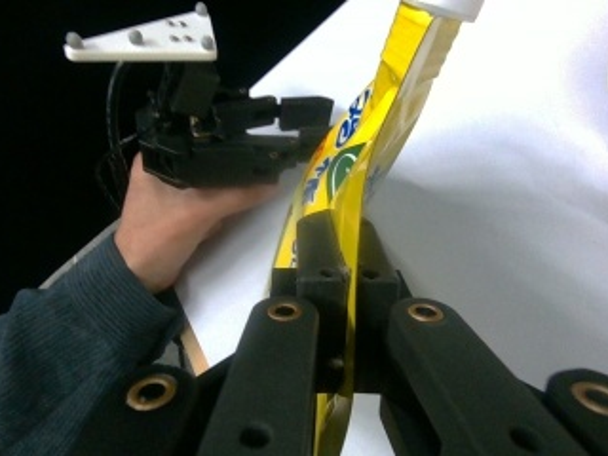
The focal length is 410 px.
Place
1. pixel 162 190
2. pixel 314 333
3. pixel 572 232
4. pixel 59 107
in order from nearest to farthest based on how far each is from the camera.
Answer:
pixel 314 333, pixel 572 232, pixel 162 190, pixel 59 107

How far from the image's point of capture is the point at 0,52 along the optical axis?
32.61 inches

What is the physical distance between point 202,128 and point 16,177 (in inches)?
40.55

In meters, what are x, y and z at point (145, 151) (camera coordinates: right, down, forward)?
(-0.099, -0.048, 0.254)

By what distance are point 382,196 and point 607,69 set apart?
15.0cm

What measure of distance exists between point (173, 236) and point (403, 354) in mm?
241

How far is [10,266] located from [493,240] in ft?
4.528

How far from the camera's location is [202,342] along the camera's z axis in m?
0.289

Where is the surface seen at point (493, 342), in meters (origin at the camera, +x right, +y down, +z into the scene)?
(0.092, 0.056, 0.204)

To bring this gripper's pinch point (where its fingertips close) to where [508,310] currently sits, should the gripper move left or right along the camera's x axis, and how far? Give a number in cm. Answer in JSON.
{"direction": "right", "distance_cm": 9.7}

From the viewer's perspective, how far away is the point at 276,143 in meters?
0.265

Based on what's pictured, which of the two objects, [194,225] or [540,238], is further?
[194,225]

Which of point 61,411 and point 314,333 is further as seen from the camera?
point 61,411

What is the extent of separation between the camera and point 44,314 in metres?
0.275

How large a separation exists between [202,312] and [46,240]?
1.143 meters

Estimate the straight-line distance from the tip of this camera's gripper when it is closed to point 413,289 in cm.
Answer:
13.9

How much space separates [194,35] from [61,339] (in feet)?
0.711

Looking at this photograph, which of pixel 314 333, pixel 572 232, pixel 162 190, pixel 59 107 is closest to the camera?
pixel 314 333

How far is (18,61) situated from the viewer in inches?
33.53

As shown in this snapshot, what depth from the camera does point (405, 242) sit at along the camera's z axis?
0.837 feet

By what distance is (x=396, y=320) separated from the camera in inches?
2.78

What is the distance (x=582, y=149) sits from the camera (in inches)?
9.17

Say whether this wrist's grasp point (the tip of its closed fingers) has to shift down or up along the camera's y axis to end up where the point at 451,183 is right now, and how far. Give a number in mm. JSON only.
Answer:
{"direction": "up", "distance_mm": 34}

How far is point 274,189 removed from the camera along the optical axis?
29.0 cm

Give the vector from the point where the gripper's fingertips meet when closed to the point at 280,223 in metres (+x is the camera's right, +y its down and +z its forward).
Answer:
(-0.023, -0.010, 0.198)

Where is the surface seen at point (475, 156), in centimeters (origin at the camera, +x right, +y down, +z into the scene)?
(10.8, -4.5, 26.2)

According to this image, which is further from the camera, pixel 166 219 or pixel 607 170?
pixel 166 219
